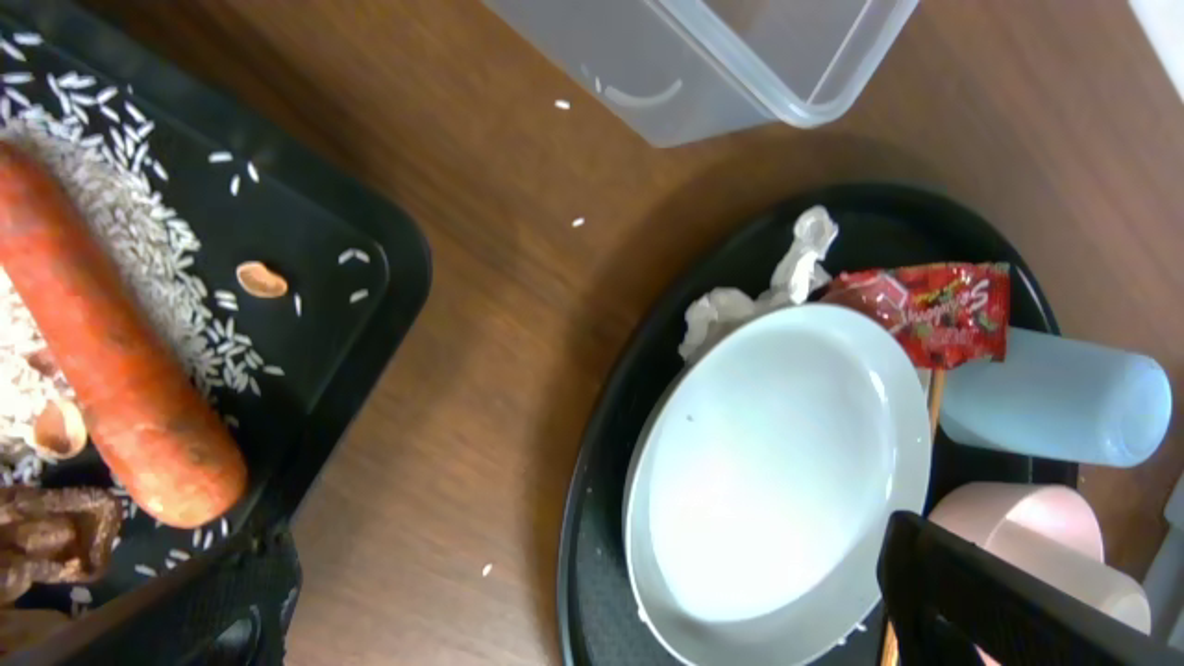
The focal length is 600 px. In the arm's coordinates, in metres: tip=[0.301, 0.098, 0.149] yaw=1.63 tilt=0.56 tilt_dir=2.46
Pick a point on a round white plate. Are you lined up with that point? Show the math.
Round white plate: pixel (779, 465)
Spot straight below the gripper: (436, 396)
Error right in the image ≈ 0.172 m
Error up in the image ≈ -0.043 m
Image right, in the arm's axes = (cos(yaw), sin(yaw)) = (cos(1.63), sin(1.63)) = (-0.059, 0.998)
Image up, in the arm's axes = (-sin(yaw), cos(yaw)) = (-0.998, -0.059)
Move = error right · image right + error up · image up = 0.172 · (-0.059, 0.998) + (-0.043) · (-0.998, -0.059) = (0.033, 0.174) m
Goal = tip + move = (0.301, 0.098) + (0.033, 0.174) = (0.334, 0.272) m
Length of the move = √(0.033² + 0.174²) = 0.177 m
Lined up (within 0.02 m)? 0.177 ≥ 0.02, so no
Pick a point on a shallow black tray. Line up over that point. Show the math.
Shallow black tray: pixel (907, 228)
Spot straight below the gripper: (436, 396)
Error right in the image ≈ 0.258 m
Error up in the image ≈ 0.083 m
Image right, in the arm's axes = (cos(yaw), sin(yaw)) = (cos(1.63), sin(1.63)) = (-0.059, 0.998)
Image up, in the arm's axes = (-sin(yaw), cos(yaw)) = (-0.998, -0.059)
Move = error right · image right + error up · image up = 0.258 · (-0.059, 0.998) + 0.083 · (-0.998, -0.059) = (-0.098, 0.253) m
Goal = tip + move = (0.301, 0.098) + (-0.098, 0.253) = (0.203, 0.351) m
Length of the move = √((-0.098)² + 0.253²) = 0.271 m
Lined up to begin with (within 0.02 m)? 0.271 ≥ 0.02, so no
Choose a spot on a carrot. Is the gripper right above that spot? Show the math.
Carrot: pixel (161, 441)
Spot straight below the gripper: (436, 396)
Error right in the image ≈ -0.085 m
Error up in the image ≈ -0.005 m
Image right, in the arm's axes = (cos(yaw), sin(yaw)) = (cos(1.63), sin(1.63)) = (-0.059, 0.998)
Image up, in the arm's axes = (-sin(yaw), cos(yaw)) = (-0.998, -0.059)
Move = error right · image right + error up · image up = -0.085 · (-0.059, 0.998) + (-0.005) · (-0.998, -0.059) = (0.010, -0.085) m
Goal = tip + move = (0.301, 0.098) + (0.010, -0.085) = (0.311, 0.013) m
Length of the move = √(0.010² + (-0.085)²) = 0.086 m
Lined up (within 0.02 m)? 0.086 ≥ 0.02, so no
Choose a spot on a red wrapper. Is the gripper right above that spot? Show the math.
Red wrapper: pixel (938, 304)
Spot straight below the gripper: (436, 396)
Error right in the image ≈ 0.264 m
Error up in the image ≈ 0.040 m
Image right, in the arm's axes = (cos(yaw), sin(yaw)) = (cos(1.63), sin(1.63)) = (-0.059, 0.998)
Image up, in the arm's axes = (-sin(yaw), cos(yaw)) = (-0.998, -0.059)
Move = error right · image right + error up · image up = 0.264 · (-0.059, 0.998) + 0.040 · (-0.998, -0.059) = (-0.055, 0.261) m
Goal = tip + move = (0.301, 0.098) + (-0.055, 0.261) = (0.246, 0.359) m
Length of the move = √((-0.055)² + 0.261²) = 0.267 m
Lined up (within 0.02 m)? 0.267 ≥ 0.02, so no
